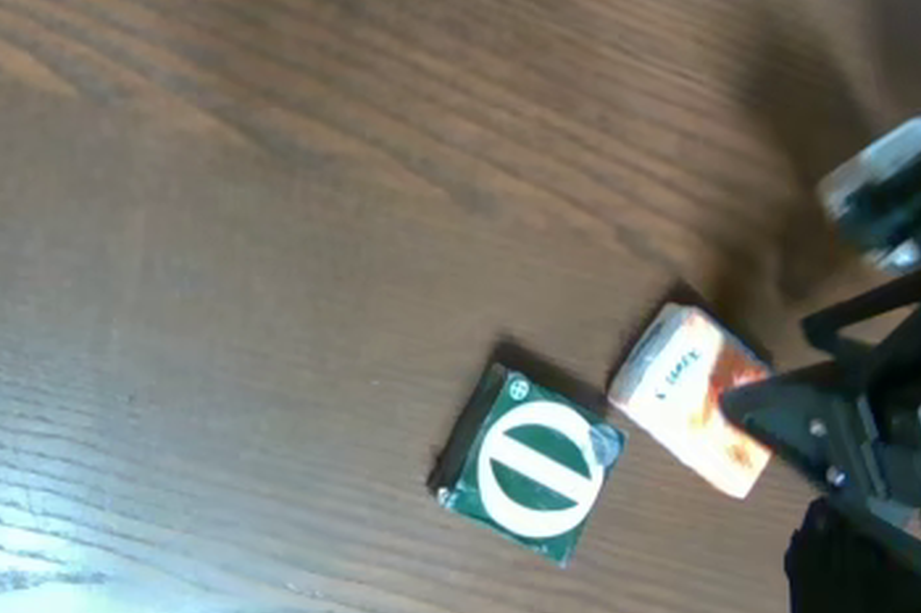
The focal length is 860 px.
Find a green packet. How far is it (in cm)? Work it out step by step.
Location: (532, 451)
Opposite edges: (455, 427), (596, 498)
Size in the image = sqrt((596 - 455)^2 + (498 - 427)^2) = 158 px
True size ≈ 6.6 cm
Depth = focal length * true size / size in the image = 860 * 6.6 / 158 = 35.9 cm
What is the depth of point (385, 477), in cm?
36.5
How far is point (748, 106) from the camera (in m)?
0.41
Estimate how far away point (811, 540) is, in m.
0.09
